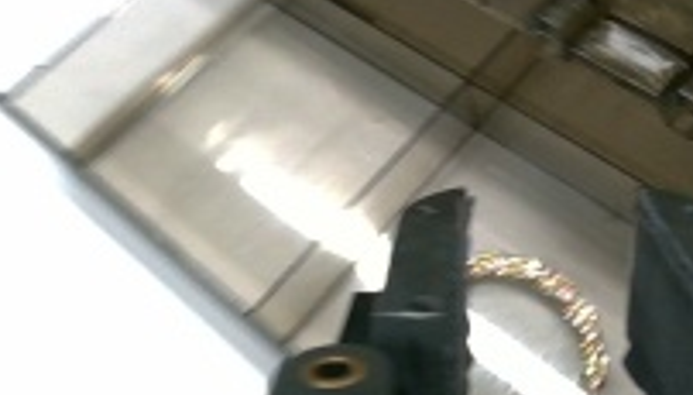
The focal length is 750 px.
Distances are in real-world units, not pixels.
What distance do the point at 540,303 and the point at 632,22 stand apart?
61 mm

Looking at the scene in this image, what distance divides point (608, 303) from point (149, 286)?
10.0 cm

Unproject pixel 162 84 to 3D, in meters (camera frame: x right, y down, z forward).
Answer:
(-0.045, -0.028, 0.199)

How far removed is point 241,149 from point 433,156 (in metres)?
0.047

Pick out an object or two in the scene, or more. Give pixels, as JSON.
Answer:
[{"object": "thin gold twisted ring", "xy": [578, 314]}]

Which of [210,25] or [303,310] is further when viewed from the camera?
[210,25]

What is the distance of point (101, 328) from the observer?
17.2cm

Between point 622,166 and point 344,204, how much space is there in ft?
0.205

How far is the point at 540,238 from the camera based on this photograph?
0.507 ft

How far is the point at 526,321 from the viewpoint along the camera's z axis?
5.76 inches

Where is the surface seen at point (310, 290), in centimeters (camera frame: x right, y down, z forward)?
(-0.7, 2.0, 16.2)

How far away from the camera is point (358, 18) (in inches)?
7.04

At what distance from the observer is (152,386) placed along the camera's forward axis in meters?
0.162

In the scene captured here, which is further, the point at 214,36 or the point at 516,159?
the point at 214,36

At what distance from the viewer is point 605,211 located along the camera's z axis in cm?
15.4

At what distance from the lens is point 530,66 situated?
0.146 metres

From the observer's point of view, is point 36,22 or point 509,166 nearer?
point 509,166

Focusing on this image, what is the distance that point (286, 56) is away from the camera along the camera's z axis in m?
0.198
